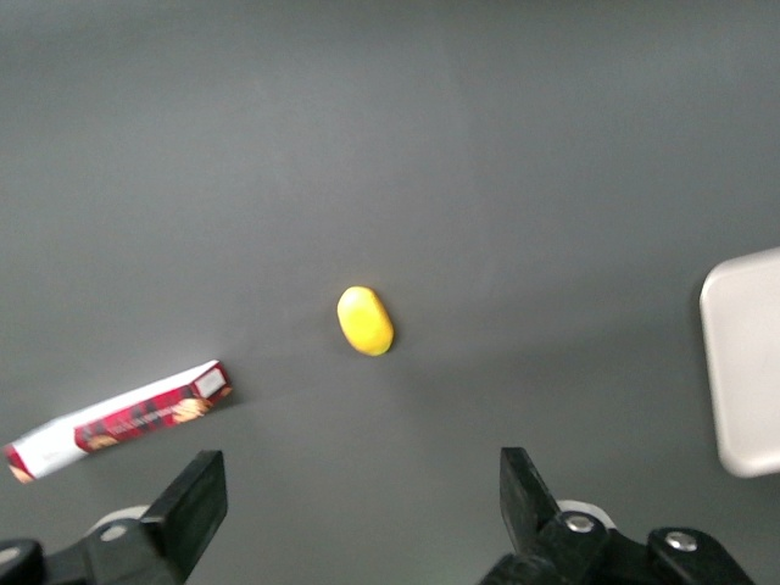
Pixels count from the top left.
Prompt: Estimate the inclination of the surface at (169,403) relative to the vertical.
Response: 88 deg.

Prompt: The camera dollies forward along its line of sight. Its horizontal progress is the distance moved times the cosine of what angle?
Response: 79 deg.

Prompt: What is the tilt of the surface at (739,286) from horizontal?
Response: 1 deg.

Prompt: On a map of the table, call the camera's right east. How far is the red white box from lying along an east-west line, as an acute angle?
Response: 23 deg.

